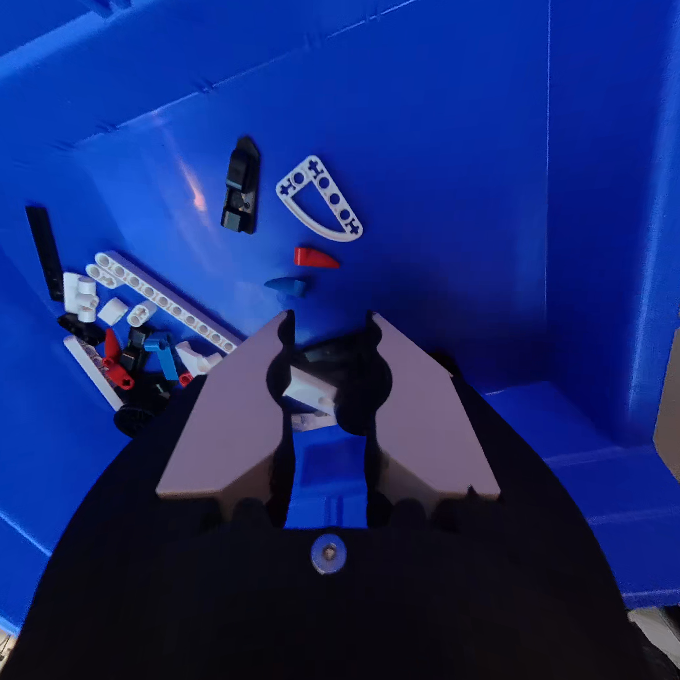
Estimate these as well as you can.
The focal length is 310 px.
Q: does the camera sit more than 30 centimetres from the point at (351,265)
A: No.
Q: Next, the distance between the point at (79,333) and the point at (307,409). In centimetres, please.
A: 13.7
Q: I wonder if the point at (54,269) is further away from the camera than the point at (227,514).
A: Yes.
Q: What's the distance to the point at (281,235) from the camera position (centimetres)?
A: 15.0
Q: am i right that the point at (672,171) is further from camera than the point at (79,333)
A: No.
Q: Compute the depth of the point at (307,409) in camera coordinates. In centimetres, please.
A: 19.7
